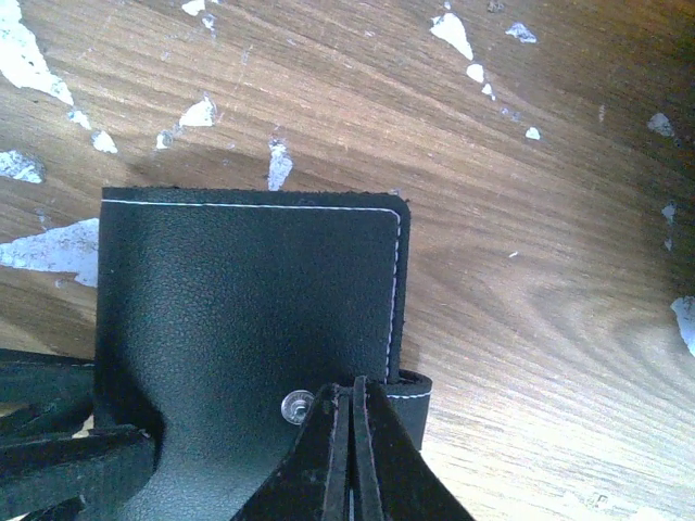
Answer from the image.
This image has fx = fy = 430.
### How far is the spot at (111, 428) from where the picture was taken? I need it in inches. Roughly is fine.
Roughly 4 inches

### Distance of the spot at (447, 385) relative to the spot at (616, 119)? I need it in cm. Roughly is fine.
Roughly 9 centimeters

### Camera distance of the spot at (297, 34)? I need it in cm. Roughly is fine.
Roughly 11 centimeters

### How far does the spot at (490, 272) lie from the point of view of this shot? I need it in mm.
Roughly 124 millimeters

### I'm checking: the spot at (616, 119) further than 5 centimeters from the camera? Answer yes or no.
Yes

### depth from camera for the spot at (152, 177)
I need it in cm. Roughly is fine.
Roughly 11 centimeters

